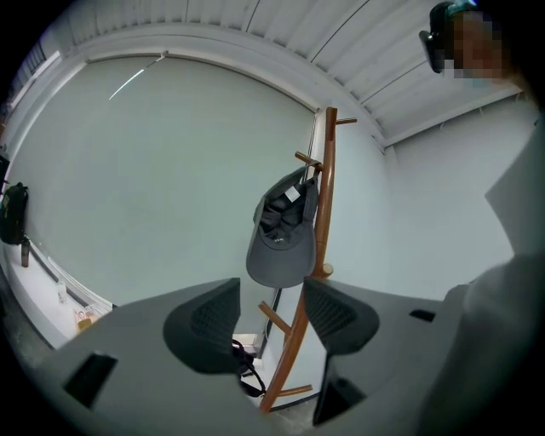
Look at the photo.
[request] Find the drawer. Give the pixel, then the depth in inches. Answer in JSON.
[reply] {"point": null, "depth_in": null}
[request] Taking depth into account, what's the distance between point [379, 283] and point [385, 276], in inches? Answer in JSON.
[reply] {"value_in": 5.6}
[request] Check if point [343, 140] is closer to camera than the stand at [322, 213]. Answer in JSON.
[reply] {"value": false}
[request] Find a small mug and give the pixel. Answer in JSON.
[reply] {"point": null}
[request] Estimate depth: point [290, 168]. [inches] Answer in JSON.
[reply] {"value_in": 33.7}
